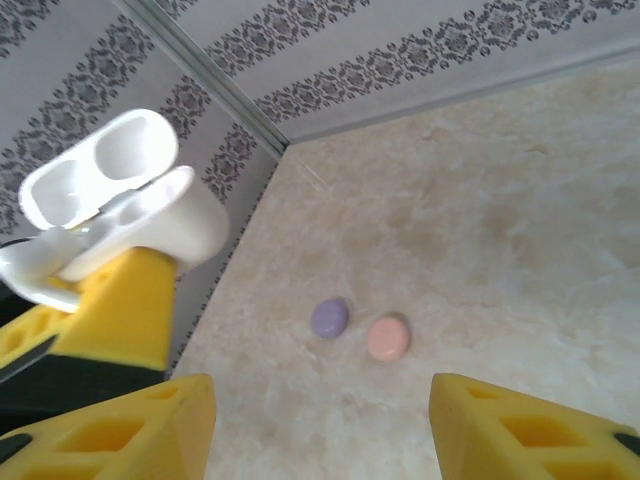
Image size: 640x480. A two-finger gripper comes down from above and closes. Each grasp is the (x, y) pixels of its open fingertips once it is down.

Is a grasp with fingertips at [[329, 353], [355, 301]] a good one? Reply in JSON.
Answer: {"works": false, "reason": "slips"}

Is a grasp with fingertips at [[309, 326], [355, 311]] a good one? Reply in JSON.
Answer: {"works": true}

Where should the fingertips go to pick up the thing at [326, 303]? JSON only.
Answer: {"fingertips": [[316, 343], [347, 296]]}

